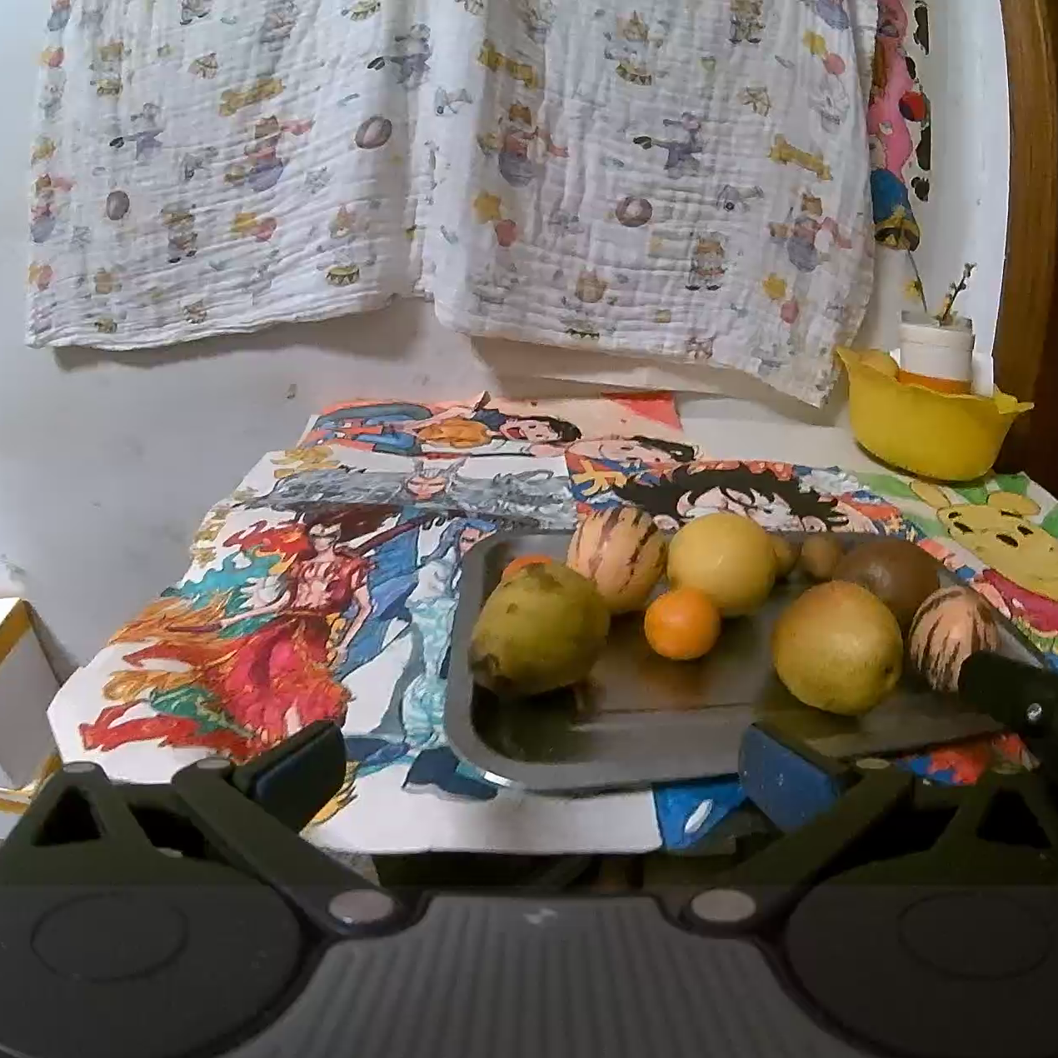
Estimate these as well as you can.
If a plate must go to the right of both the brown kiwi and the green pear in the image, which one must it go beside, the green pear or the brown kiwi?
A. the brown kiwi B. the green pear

A.

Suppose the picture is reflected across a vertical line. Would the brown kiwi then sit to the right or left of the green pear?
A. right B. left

B.

